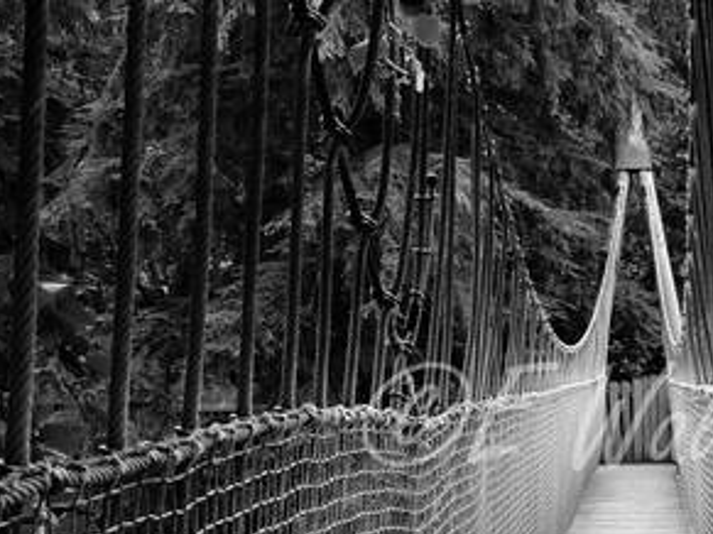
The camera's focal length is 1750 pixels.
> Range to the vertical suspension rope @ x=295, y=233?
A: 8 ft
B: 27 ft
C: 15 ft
C
